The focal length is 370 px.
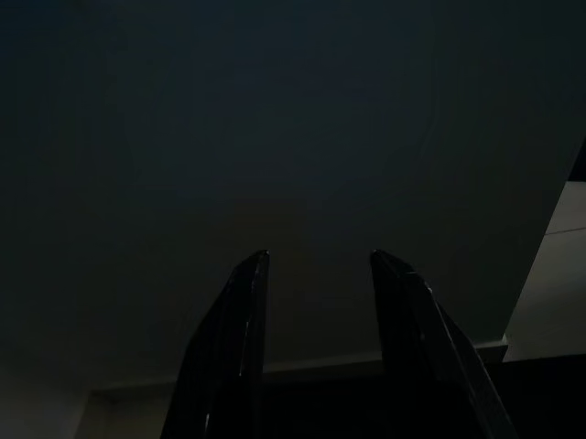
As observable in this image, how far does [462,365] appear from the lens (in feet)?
0.23

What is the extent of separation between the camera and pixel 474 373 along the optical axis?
7.0 centimetres

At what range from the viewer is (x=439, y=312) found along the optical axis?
0.08 metres

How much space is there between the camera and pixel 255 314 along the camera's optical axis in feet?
0.28

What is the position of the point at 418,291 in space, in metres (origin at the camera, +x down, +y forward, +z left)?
(0.016, 0.083, -0.029)

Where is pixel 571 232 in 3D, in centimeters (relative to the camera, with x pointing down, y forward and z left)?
(2.5, 87.8, -68.0)

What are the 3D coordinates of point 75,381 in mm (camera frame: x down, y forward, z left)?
(351, 800, 477)

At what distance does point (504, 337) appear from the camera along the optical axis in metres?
0.71

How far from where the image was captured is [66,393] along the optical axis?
807mm

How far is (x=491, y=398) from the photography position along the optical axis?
68mm

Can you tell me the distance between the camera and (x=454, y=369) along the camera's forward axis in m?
0.07

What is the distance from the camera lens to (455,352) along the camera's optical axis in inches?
2.78
